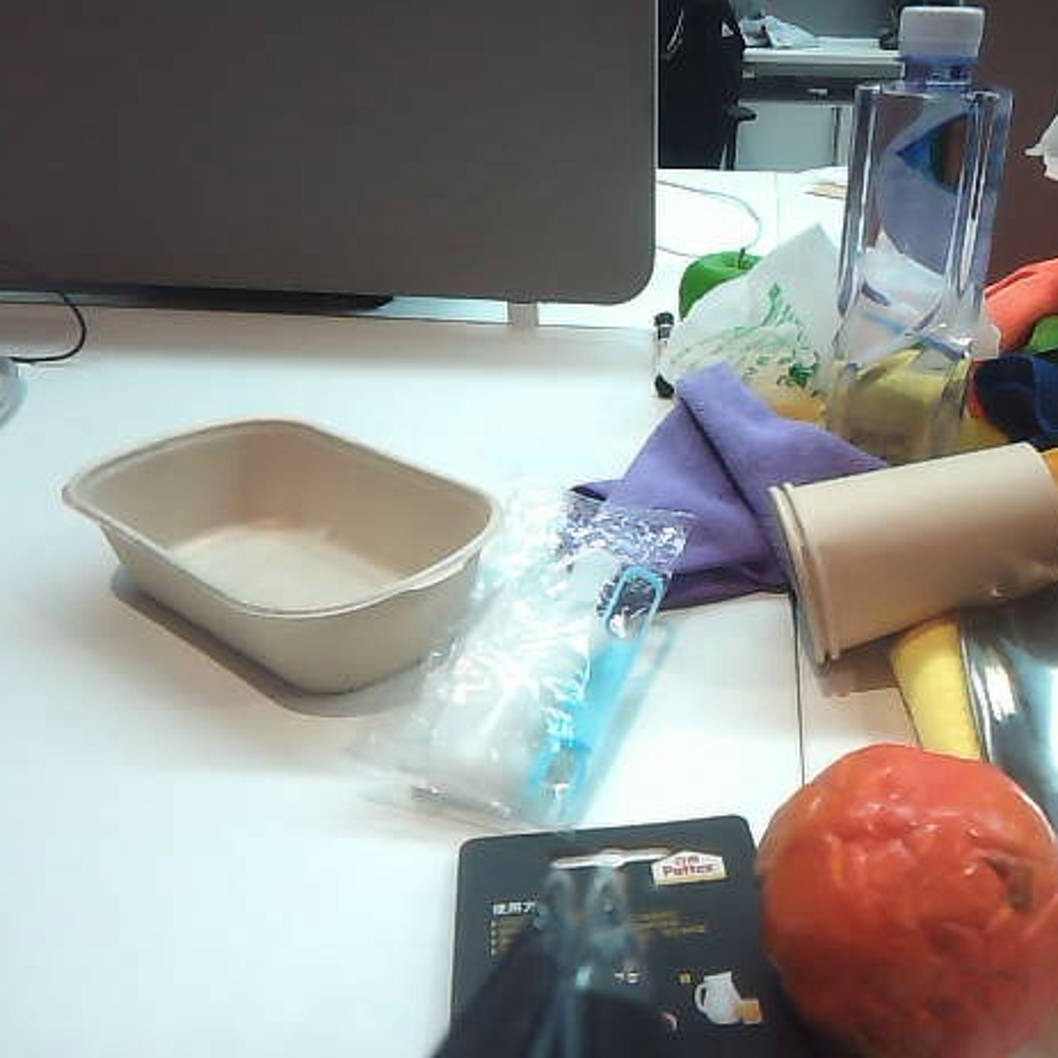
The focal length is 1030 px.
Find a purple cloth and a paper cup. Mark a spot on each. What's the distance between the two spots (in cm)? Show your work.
Purple cloth: at (727, 474), depth ~ 46.8 cm
Paper cup: at (922, 549), depth ~ 36.9 cm
Gap across the image ~ 7.2 cm
Depth gap = 46.8 - 36.9 = 9.9 cm
Total distance = sqrt(gap across the image**2 + depth gap**2) = sqrt(7.2**2 + 9.9**2) = 12.2 cm
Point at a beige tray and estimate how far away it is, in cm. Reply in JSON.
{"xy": [279, 544], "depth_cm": 47.6}
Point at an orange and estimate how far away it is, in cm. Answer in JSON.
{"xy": [917, 899], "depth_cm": 22.5}
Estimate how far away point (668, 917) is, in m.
0.291
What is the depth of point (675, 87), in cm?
289.4
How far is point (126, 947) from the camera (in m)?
0.289
